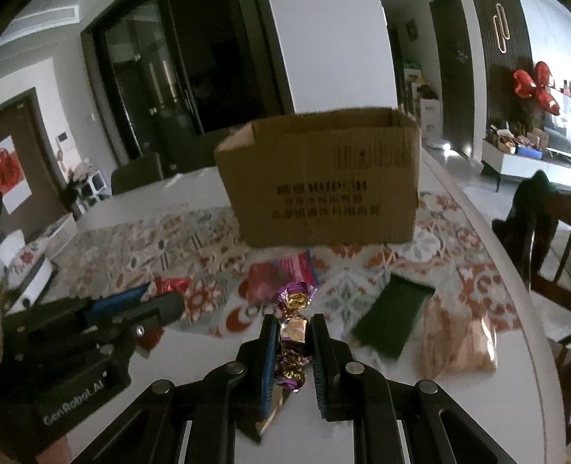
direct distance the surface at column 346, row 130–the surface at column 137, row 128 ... 80.1 inches
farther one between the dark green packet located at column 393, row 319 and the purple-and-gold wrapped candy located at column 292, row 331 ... The dark green packet
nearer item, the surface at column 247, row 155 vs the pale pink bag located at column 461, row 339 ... The pale pink bag located at column 461, row 339
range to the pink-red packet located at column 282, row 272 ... 10.5 inches
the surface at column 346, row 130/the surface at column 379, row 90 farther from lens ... The surface at column 379, row 90
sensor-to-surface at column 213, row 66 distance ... 52.3 inches
